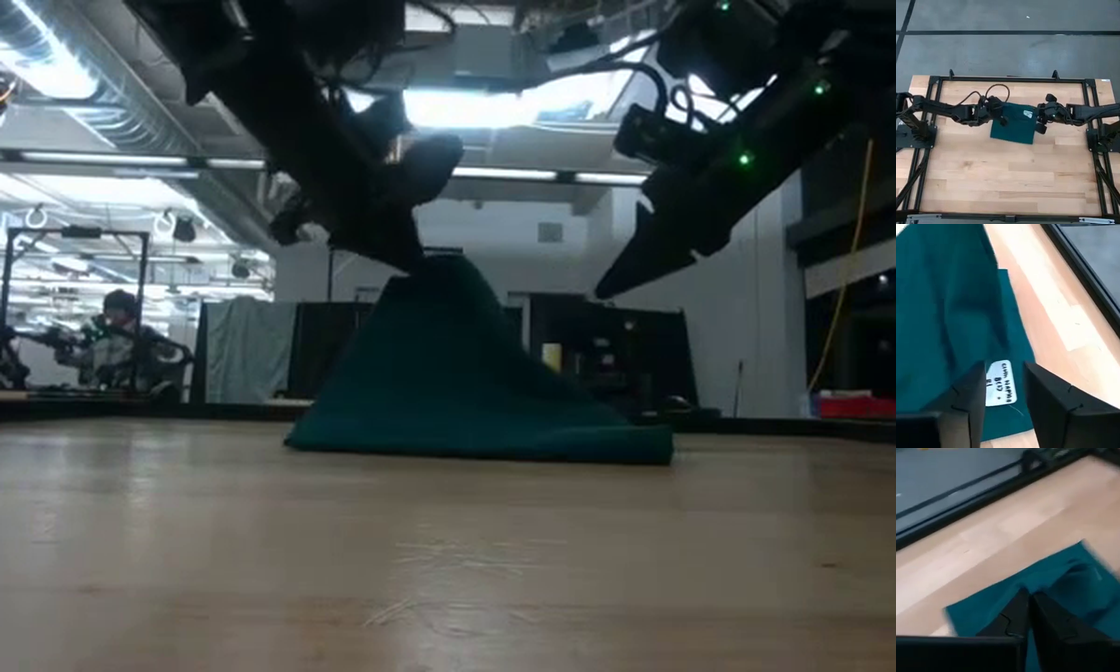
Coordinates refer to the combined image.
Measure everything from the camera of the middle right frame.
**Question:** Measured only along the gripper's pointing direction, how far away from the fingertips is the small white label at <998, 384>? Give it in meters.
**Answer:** 0.096 meters.

